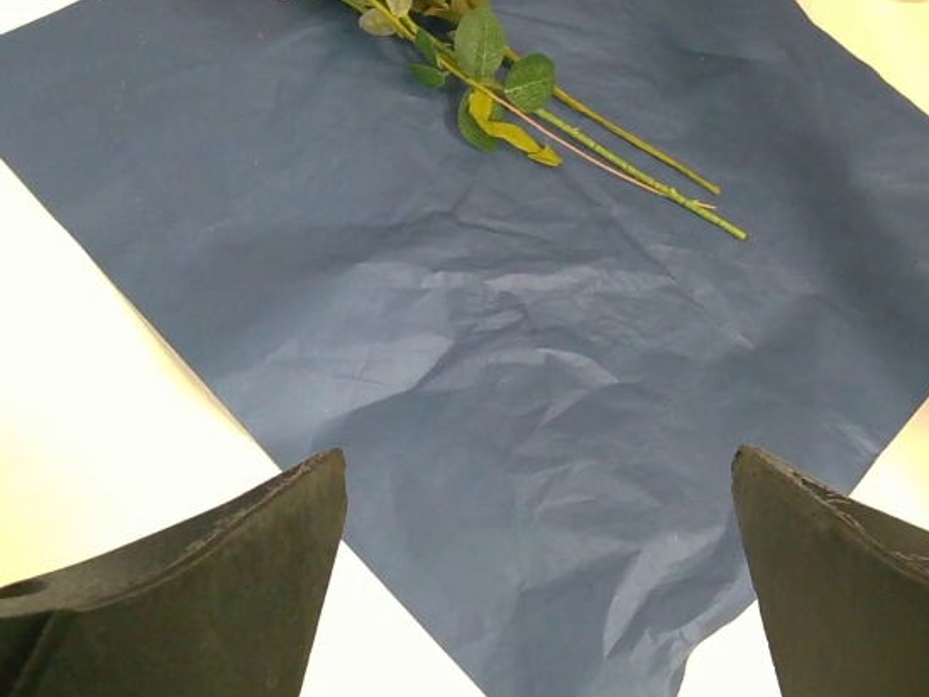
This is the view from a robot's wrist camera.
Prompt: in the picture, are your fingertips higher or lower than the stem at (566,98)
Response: lower

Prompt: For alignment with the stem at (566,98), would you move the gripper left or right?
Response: right

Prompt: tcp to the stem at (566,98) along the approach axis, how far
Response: 37 centimeters

